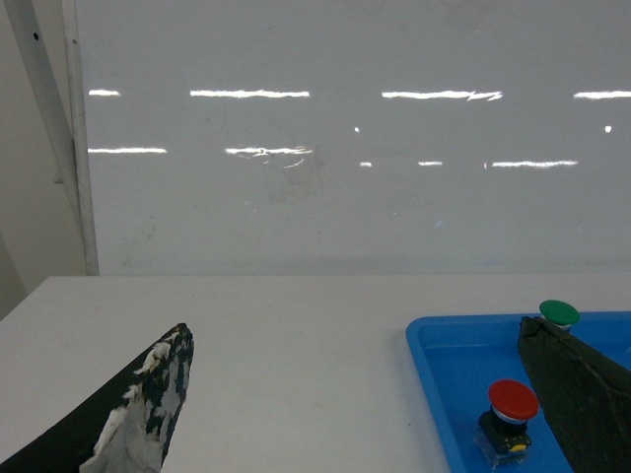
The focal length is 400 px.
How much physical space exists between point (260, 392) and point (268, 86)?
42.1cm

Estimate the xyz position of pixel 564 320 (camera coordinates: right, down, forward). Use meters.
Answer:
(0.243, 0.076, 0.401)

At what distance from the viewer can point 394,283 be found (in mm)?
592

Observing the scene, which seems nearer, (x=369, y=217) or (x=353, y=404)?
(x=353, y=404)

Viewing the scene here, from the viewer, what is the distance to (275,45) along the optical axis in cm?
56.7

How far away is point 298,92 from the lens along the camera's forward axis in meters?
0.582

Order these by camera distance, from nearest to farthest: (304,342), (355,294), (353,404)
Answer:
(353,404), (304,342), (355,294)

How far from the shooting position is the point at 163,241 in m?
0.625

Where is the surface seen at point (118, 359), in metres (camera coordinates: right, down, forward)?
(-0.238, 0.132, 0.459)

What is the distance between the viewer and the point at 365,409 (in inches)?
15.62

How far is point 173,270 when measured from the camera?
2.081 ft

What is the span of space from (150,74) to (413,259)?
483 millimetres

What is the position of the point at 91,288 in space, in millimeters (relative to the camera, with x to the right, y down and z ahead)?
(-343, 63, 582)

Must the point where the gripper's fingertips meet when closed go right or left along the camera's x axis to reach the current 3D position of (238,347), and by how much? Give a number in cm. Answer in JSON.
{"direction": "left", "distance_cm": 11.2}

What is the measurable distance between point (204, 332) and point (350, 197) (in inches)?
11.43

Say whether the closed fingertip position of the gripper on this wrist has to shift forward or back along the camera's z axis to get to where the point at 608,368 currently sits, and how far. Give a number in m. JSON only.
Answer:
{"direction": "back", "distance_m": 0.023}

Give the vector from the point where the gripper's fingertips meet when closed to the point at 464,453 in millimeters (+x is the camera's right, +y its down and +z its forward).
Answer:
(115, 162, 250)

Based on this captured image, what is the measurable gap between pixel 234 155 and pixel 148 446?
1.833 feet

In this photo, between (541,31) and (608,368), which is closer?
(608,368)

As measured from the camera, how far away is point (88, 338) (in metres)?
0.489

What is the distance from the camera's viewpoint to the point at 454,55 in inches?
22.77

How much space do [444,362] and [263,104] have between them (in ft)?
1.409

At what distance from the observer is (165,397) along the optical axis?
3.32 inches

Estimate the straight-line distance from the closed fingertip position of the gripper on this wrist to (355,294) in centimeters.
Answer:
47.3

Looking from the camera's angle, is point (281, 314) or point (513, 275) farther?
point (513, 275)

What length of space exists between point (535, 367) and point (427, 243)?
1.809 ft

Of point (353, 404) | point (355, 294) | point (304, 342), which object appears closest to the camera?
point (353, 404)
